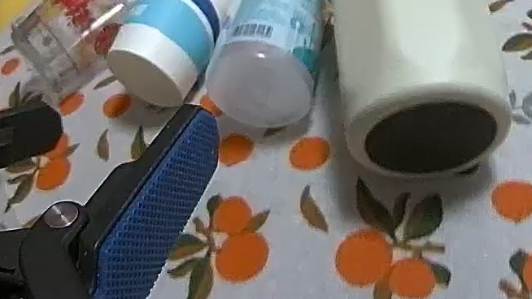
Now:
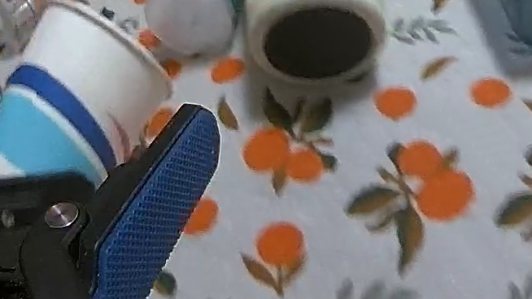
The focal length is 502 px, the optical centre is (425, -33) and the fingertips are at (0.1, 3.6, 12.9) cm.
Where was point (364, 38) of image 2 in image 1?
[487, 133]
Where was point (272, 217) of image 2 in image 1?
out of view
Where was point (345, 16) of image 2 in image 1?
[470, 111]
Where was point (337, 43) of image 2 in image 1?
[456, 138]
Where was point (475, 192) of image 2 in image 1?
out of view
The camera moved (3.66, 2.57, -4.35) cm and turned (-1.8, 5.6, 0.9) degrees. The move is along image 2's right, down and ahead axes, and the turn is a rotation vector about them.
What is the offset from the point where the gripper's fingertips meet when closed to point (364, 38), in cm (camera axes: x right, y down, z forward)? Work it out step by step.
Same point in image 1: (487, 133)
Lens distortion: small
With the camera's turn undone = (487, 133) rotated by (1.8, -5.6, -0.9) degrees = (440, 114)
Disparity in x = 440 - 364 = 76 px
Pixels from centre = 440 - 425 = 15 px
Depth = (focal length · move right - pixels from centre · move ahead) / disparity = (502 · 3.66 - 15 · (-4.35)) / 76 = (1837.32 - (-65.25)) / 76 = 1902.57 / 76 = 25.0 cm
Right of the camera = (x - centre x) · depth / focal length = (364 - 425) · 25.0 / 502 = -3.0 cm
Down from the camera = (y - centre y) · depth / focal length = (38 - (-33)) · 25.0 / 502 = 3.5 cm
Offset = (right, down, depth) - fingertips = (-3.0, 3.5, 25.0) - (0.1, 3.6, 12.9) = (-3.1, -0.1, 12.1) cm
Is that point where the fingertips would close? no
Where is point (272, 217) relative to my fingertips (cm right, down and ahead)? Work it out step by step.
Same point in image 1: out of view, so can't triangulate
Depth by eye ≈ 19.5 cm
Right of the camera ≈ -6.8 cm
Down from the camera ≈ 11.1 cm
Offset = (right, down, depth) - fingertips = (-6.8, 11.1, 19.5) - (0.1, 3.6, 12.9) = (-6.9, 7.5, 6.6) cm
Is that point where the fingertips would close? no
